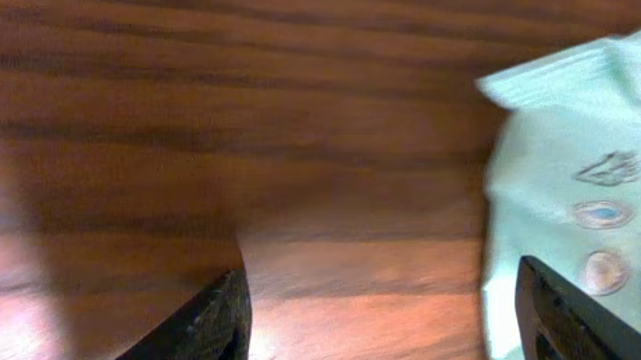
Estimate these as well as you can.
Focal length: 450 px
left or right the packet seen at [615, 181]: right
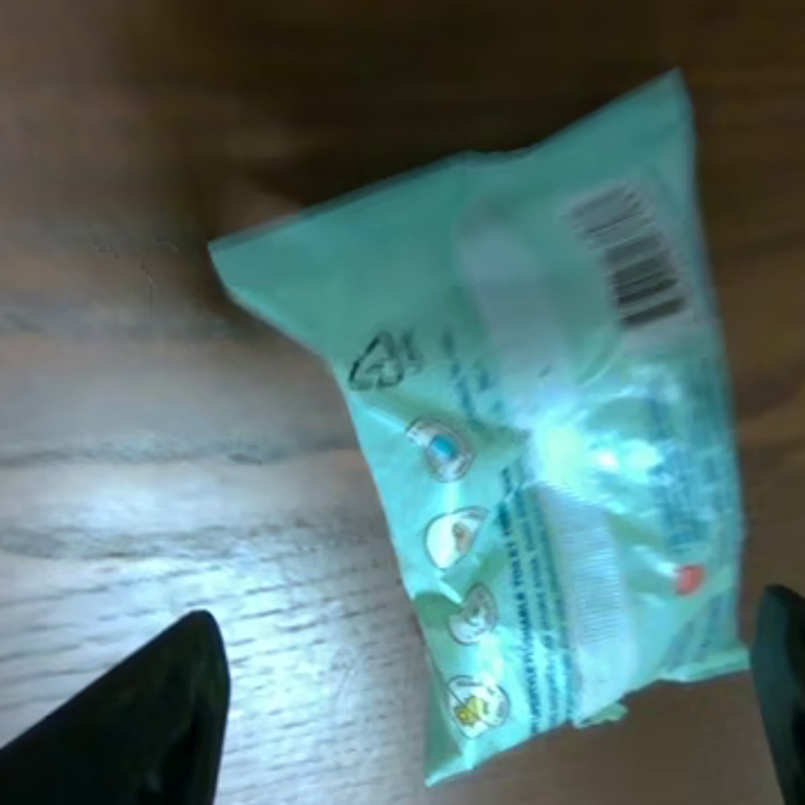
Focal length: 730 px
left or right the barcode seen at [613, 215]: right
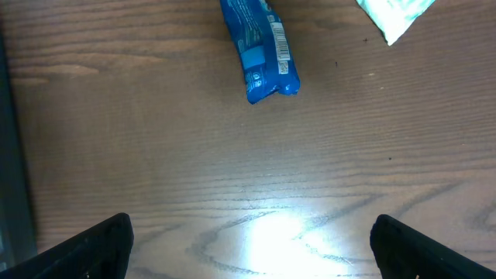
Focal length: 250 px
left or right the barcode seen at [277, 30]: right
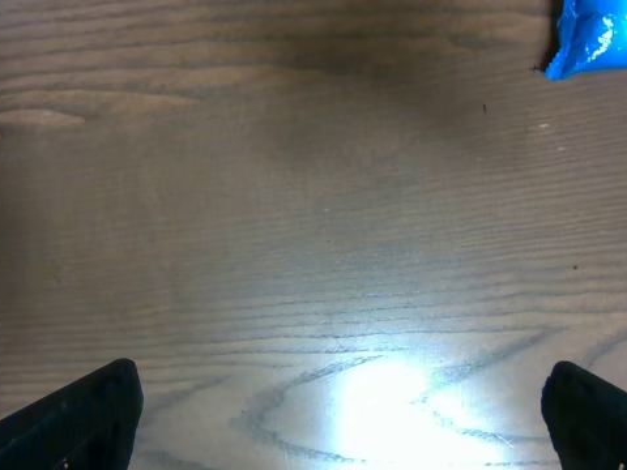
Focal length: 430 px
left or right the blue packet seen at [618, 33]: right
